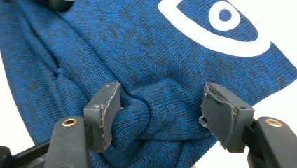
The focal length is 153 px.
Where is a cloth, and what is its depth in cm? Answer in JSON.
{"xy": [147, 63], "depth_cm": 12.4}
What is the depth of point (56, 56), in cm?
14.0
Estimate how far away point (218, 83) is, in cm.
10.4
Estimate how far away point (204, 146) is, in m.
0.101
